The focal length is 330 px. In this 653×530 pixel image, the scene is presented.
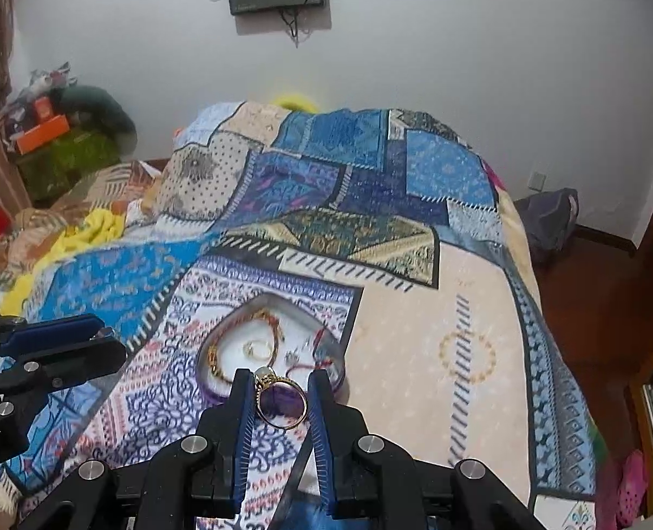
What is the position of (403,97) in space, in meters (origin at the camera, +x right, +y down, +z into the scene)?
(0.356, -0.736, 1.316)

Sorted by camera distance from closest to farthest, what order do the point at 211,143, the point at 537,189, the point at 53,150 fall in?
the point at 211,143, the point at 53,150, the point at 537,189

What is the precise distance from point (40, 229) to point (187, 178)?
61.0 cm

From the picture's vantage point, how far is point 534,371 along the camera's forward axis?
246 millimetres

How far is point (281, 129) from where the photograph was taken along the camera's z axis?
30.07 inches

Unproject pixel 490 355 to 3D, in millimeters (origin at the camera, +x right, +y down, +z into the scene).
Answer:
(145, 73, 259)

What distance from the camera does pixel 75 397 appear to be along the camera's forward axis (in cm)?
19.7

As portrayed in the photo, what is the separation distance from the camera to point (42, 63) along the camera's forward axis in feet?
4.006

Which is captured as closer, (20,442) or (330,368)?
(20,442)

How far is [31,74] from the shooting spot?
1.085 m

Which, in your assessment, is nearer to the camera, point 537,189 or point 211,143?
point 211,143

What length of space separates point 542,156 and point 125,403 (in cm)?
178.3

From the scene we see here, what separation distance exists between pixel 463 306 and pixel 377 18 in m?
1.333

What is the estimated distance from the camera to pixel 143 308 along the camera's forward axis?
28.5 centimetres

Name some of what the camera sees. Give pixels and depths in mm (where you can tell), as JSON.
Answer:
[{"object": "pale stone", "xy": [283, 420], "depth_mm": 207}, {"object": "tin", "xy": [339, 382]}]

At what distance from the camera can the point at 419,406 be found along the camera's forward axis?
0.732ft

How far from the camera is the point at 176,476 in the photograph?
57mm

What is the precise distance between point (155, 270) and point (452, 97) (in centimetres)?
141.2
